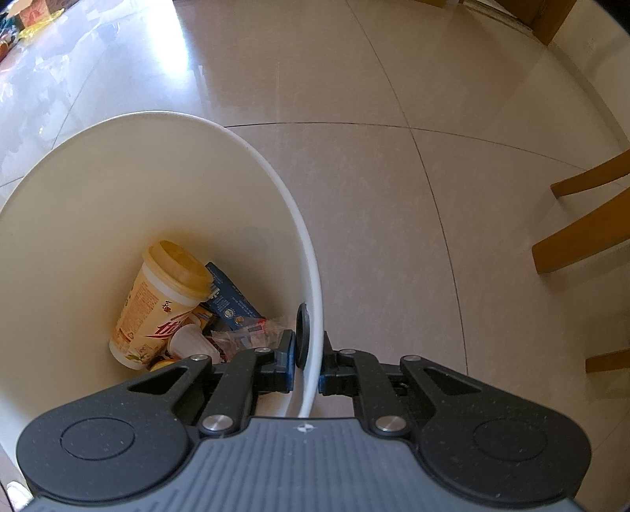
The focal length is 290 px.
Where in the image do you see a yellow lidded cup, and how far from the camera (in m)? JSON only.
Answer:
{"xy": [161, 299], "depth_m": 0.218}

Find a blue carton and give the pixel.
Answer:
(232,303)

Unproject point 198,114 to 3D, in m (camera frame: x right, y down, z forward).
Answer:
(-0.223, -0.310, 0.469)

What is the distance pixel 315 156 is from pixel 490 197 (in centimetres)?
34.8

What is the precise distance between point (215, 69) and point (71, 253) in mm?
563

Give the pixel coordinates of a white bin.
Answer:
(303, 236)

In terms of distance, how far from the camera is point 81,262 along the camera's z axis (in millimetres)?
174

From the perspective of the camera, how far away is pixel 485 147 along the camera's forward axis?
0.53 meters

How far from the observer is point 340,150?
1.548 ft

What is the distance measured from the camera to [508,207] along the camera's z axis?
487mm

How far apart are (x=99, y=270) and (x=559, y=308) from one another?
72.1 cm

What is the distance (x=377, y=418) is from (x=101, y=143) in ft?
0.60

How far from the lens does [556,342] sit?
423 mm

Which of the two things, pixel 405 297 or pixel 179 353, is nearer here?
pixel 179 353

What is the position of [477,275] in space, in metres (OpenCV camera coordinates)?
(0.271, -0.002, 0.436)

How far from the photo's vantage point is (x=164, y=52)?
0.52 m

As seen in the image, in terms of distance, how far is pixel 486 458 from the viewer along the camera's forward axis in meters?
0.04

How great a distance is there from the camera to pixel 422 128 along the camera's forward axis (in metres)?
0.51
